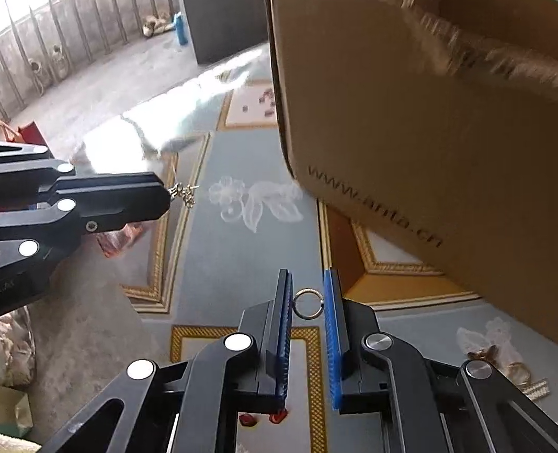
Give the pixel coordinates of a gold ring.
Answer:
(307, 304)

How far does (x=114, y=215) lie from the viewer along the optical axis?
0.127 metres

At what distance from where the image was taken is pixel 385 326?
0.133 metres

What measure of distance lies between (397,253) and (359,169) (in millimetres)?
51

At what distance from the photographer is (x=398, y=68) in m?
0.082

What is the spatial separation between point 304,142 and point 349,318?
0.088 m

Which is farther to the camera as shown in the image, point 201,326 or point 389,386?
point 201,326

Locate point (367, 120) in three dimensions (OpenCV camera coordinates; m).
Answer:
(0.032, -0.038, 0.109)

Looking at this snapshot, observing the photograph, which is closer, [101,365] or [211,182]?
[101,365]

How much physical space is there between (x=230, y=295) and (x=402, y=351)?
0.095 meters

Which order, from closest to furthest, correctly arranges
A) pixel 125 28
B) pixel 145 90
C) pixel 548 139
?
pixel 548 139 < pixel 145 90 < pixel 125 28

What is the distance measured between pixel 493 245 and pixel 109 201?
161 millimetres

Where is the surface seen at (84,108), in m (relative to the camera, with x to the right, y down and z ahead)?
(-0.994, -0.560, 1.327)

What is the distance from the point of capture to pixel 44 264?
0.299ft

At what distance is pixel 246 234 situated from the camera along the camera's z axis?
17.2 centimetres

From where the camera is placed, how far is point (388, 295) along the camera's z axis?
141 mm

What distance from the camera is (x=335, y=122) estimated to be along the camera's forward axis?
0.397 ft

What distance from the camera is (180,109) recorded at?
0.843 ft
